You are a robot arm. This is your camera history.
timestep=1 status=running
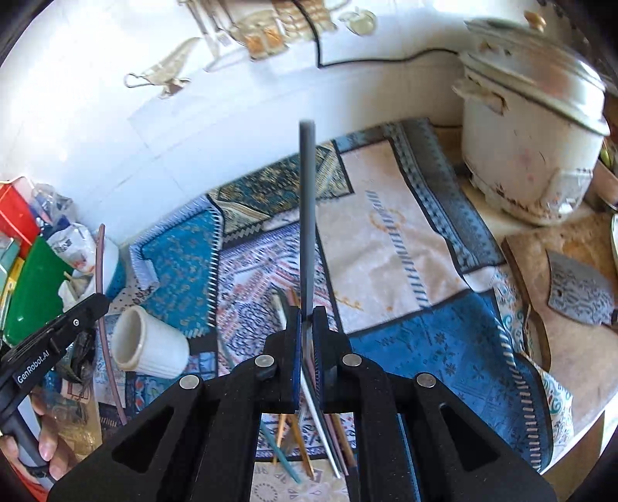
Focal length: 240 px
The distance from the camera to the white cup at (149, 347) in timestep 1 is 0.23 metres.
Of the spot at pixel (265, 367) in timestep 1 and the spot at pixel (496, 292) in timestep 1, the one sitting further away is the spot at pixel (496, 292) in timestep 1.
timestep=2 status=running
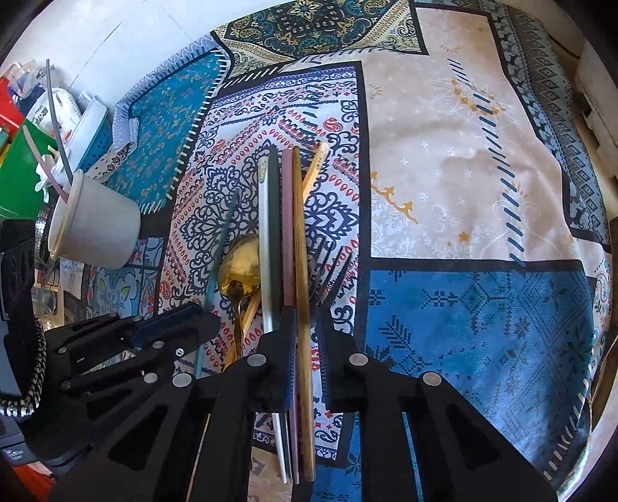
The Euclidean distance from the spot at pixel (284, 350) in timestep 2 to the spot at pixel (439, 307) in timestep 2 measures 0.09 metres.
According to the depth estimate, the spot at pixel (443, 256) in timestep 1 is 0.27 metres from the camera.
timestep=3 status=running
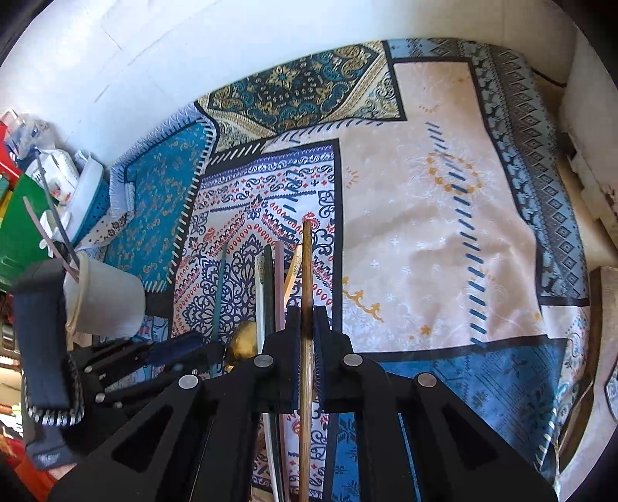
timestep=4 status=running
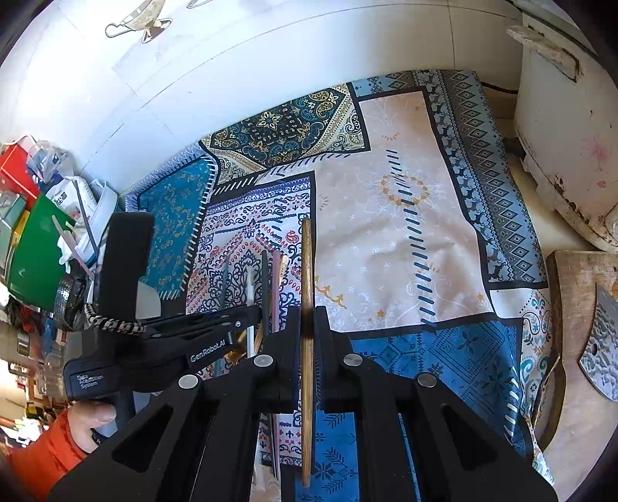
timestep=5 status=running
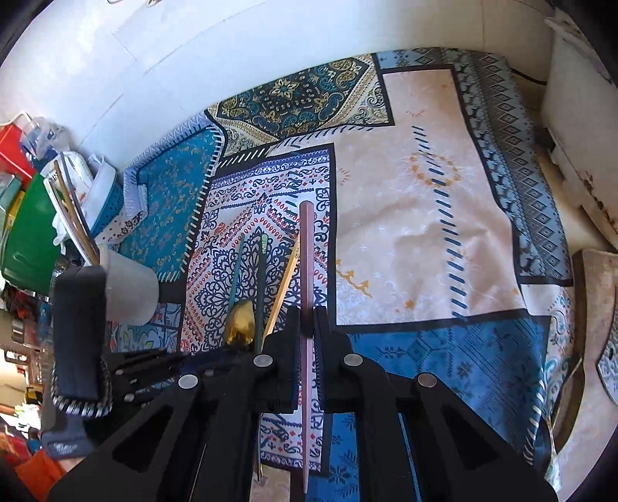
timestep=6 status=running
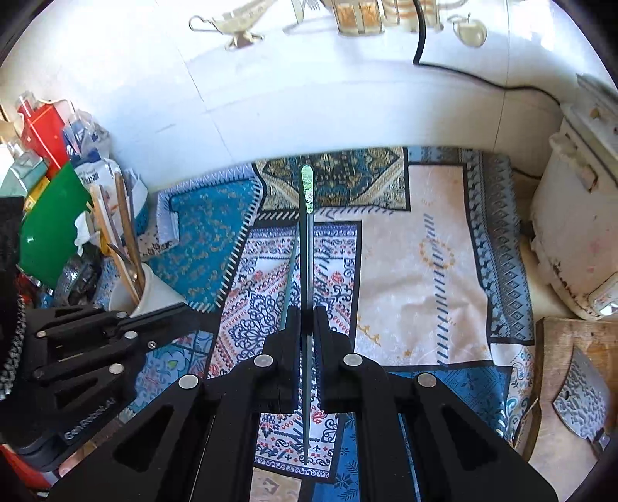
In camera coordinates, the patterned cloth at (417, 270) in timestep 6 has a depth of 0.27 metres.
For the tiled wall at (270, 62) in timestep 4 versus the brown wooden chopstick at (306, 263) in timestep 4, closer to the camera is the brown wooden chopstick.
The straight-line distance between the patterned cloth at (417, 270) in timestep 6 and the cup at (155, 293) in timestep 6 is 0.32 metres.
